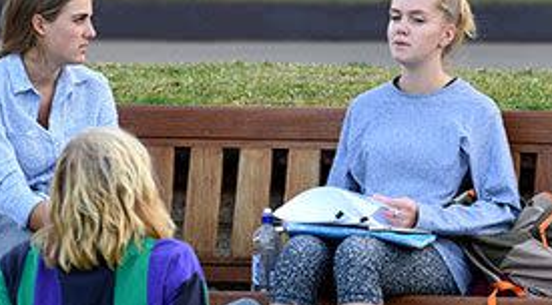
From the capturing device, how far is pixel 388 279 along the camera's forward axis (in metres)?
15.7

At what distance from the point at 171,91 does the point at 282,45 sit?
1129 cm

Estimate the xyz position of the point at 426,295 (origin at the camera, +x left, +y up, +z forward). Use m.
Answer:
(-0.41, -0.39, 15.73)

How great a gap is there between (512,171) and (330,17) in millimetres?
15625

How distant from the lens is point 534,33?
31.5 metres

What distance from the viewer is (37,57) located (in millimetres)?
16365

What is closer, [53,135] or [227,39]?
[53,135]

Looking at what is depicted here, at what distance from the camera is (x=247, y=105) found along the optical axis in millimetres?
17977

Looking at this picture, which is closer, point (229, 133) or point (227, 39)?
point (229, 133)

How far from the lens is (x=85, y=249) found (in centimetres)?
1352

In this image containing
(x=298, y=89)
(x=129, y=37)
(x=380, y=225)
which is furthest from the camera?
(x=129, y=37)

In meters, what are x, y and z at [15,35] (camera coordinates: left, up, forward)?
(0.74, 0.33, 16.35)

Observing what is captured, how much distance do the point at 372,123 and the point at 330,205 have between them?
2.23 feet

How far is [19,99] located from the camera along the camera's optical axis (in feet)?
53.3

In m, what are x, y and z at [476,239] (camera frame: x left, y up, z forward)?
(-0.56, -0.24, 16.01)

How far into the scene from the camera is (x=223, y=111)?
17244 mm

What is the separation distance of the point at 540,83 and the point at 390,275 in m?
4.04

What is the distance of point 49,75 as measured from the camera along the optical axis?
16.4 m

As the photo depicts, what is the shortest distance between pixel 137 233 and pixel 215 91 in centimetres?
557

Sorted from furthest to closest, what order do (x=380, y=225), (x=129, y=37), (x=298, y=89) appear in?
(x=129, y=37)
(x=298, y=89)
(x=380, y=225)

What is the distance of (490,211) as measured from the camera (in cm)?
1610

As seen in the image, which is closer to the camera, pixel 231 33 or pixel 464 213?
pixel 464 213

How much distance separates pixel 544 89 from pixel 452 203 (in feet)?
9.84
